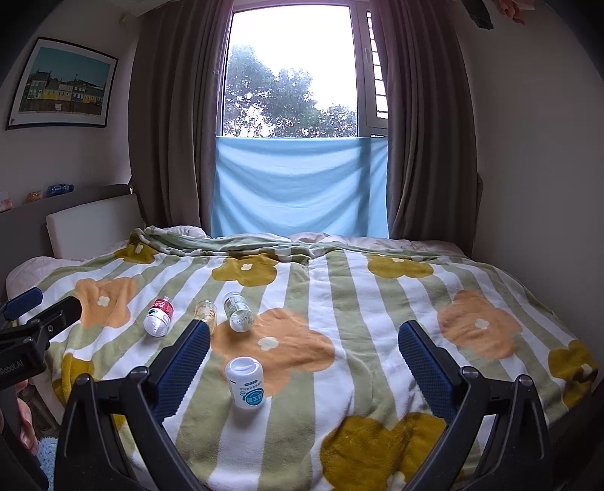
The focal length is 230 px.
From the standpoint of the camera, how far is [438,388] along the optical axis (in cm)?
6.8

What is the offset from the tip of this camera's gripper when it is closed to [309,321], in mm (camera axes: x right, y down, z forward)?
(17, 122, 441)

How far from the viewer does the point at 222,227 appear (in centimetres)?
141.8

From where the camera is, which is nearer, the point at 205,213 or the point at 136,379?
the point at 136,379

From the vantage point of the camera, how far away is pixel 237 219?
55.07 inches

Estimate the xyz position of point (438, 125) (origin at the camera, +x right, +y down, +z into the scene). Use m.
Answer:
(0.767, -0.745, 0.984)

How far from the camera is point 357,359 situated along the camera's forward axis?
0.41m

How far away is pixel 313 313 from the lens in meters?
0.60

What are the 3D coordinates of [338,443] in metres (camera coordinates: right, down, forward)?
(0.053, 0.276, 0.261)

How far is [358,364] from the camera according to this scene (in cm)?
39.9

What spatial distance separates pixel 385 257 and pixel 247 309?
556 mm

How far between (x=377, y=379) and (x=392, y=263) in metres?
0.50

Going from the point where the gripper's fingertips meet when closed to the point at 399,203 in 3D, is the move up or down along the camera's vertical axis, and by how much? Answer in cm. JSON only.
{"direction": "up", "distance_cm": 33.7}

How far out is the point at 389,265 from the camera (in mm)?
778

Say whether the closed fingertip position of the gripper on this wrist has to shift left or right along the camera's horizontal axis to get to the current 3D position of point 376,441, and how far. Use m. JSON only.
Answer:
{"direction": "right", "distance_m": 0.109}

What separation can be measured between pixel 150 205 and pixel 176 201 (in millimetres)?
222

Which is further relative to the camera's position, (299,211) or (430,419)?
(299,211)

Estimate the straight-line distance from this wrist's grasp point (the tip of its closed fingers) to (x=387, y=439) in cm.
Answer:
29.3

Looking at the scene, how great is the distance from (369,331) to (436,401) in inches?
19.04

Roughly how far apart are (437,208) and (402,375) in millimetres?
1111

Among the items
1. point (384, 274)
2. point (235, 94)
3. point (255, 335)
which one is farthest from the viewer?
point (235, 94)

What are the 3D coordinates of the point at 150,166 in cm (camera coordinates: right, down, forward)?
(-91.1, -54.9, 109.7)

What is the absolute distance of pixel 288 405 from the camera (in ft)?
1.09

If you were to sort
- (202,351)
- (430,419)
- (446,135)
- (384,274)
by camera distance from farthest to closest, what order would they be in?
(446,135), (384,274), (430,419), (202,351)

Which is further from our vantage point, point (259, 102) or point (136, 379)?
point (259, 102)

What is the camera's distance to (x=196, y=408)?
0.999 feet

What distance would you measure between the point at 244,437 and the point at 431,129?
146.7 cm
